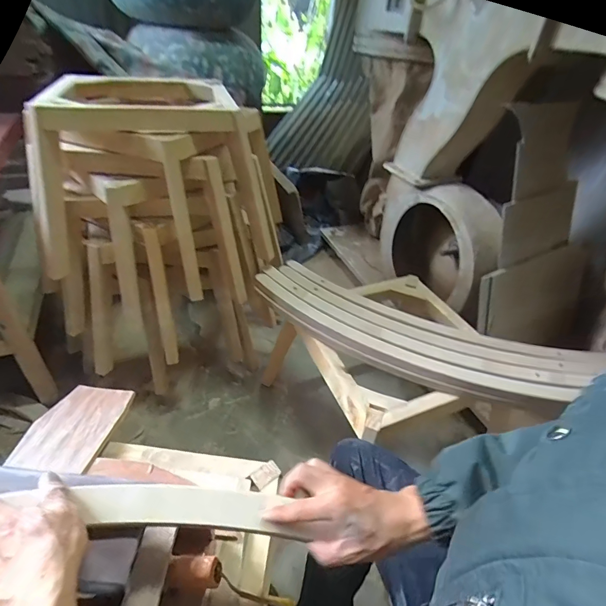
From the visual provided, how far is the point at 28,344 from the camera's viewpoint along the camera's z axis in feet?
3.411

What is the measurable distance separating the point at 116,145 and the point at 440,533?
968mm

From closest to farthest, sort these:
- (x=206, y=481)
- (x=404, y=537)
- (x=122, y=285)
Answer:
1. (x=404, y=537)
2. (x=206, y=481)
3. (x=122, y=285)

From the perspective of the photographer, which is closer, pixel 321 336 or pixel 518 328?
pixel 321 336

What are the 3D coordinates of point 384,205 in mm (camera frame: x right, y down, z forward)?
(395, -478, 1779)

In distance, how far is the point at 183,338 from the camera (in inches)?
57.57

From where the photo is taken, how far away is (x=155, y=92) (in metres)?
1.151

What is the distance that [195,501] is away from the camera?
0.405 metres

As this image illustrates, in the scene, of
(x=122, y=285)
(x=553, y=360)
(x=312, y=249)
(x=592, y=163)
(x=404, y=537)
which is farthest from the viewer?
(x=312, y=249)

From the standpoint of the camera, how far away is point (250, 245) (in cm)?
109.2

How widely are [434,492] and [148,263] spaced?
0.860m

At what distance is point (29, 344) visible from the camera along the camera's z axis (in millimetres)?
1042

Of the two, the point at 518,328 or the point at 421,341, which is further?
the point at 518,328

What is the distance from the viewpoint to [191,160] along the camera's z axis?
0.878 metres

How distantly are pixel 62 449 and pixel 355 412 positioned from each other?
1.879 ft

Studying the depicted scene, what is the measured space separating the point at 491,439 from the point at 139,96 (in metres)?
1.303

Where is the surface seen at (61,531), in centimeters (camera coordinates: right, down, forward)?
(-22.0, 20.8, 33.2)

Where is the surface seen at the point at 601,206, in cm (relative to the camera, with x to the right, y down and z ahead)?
(121.6, -39.3, 148.7)

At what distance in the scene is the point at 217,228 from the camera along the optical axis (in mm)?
1006

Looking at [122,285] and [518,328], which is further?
[518,328]

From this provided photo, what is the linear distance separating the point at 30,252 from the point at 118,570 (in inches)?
48.49

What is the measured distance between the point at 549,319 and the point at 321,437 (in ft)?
3.282

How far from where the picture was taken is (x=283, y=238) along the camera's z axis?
2002 mm
